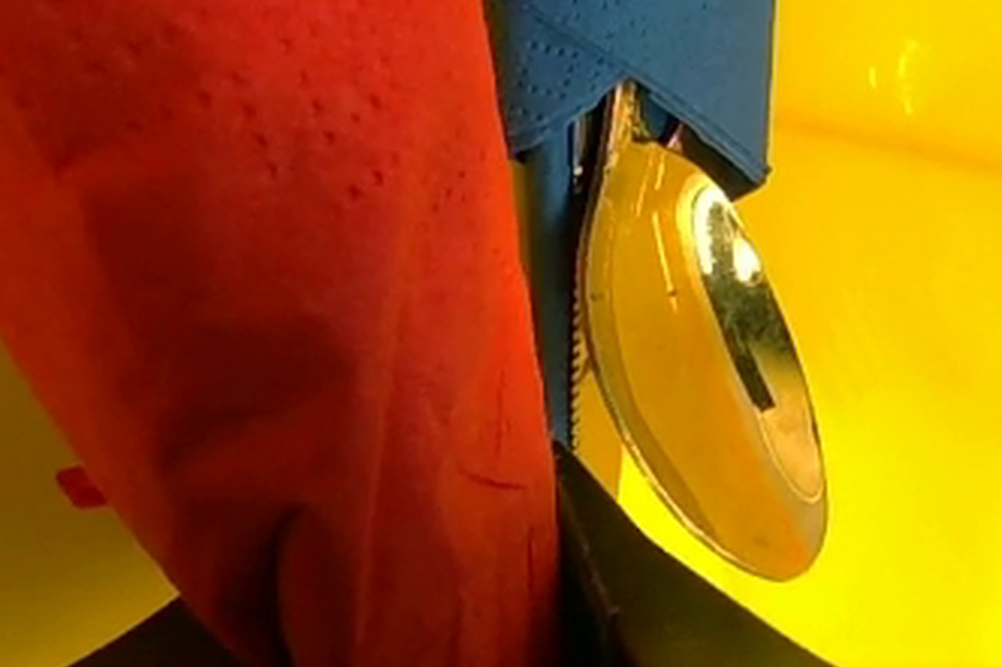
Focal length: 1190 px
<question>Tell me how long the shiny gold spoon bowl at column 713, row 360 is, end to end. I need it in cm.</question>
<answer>6.5cm</answer>
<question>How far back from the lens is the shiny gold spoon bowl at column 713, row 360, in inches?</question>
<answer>6.2in</answer>
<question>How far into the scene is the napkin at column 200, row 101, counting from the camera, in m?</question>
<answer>0.073m</answer>
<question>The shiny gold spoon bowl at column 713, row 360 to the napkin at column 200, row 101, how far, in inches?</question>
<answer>3.9in</answer>
